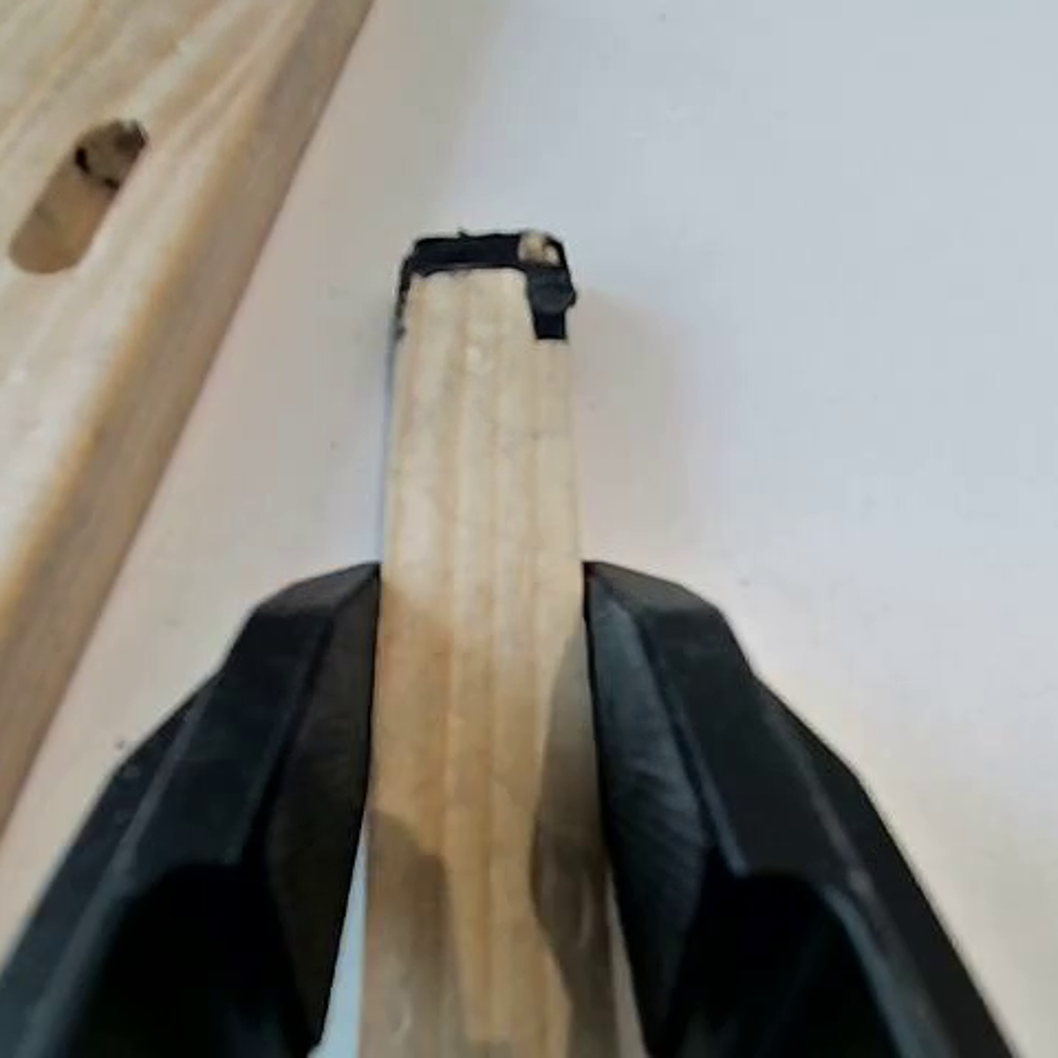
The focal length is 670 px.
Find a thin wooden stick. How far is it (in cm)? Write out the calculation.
Pixel: (474, 505)
Endpoints: (378, 644), (585, 644)
Apparent size = 585 - 378 = 207 px
Real size ≈ 2.7 cm
Distance = focal length * real size / apparent size = 670 * 2.7 / 207 = 8.7 cm
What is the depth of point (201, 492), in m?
0.11
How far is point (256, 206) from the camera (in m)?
0.12
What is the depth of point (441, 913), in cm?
7.4
